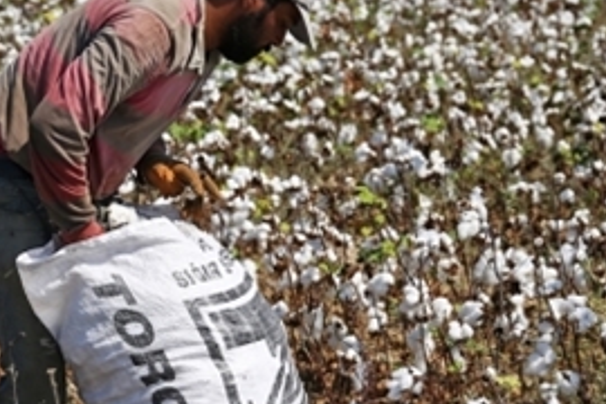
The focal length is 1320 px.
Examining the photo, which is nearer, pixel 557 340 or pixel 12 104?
pixel 12 104

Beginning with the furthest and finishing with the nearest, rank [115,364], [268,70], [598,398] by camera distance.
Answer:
[268,70] → [598,398] → [115,364]

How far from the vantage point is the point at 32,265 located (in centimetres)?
317

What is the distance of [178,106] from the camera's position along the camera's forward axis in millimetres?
3351

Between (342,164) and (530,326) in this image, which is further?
(342,164)

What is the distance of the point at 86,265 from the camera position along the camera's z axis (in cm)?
314

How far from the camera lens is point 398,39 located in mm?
9161

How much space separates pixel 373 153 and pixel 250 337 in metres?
2.39

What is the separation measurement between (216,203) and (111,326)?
5.18 ft

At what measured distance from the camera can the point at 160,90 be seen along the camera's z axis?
10.6 feet

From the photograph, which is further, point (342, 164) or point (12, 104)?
point (342, 164)

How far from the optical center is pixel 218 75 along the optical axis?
7724 mm

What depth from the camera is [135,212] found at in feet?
11.6

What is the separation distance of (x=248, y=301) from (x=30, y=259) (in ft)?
1.82

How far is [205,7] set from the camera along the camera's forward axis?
326 centimetres

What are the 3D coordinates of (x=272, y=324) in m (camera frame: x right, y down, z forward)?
(-0.08, 0.31, 3.36)

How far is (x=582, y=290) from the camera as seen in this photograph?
4337mm

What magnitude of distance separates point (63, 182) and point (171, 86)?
38cm

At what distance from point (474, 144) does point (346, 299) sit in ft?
6.98

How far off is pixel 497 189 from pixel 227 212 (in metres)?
1.88

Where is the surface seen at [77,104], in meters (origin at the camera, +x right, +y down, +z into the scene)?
(-0.51, -0.22, 2.99)

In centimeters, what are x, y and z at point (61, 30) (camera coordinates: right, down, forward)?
(-60, -43, 328)

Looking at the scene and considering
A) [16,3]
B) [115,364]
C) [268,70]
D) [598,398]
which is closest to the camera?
[115,364]
